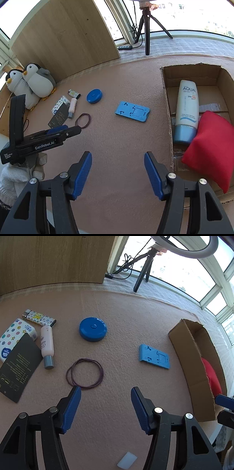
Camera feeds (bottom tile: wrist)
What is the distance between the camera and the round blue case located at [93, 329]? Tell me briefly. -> Maybe 185mm.
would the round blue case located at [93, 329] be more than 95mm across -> No
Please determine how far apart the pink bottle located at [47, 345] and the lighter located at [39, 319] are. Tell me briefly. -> 68mm or so.
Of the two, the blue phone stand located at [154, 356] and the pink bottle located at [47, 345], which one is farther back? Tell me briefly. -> The blue phone stand, it's more distant.
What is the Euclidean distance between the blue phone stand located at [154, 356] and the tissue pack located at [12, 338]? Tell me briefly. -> It comes to 255mm.
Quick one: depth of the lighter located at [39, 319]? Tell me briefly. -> 169mm or so.
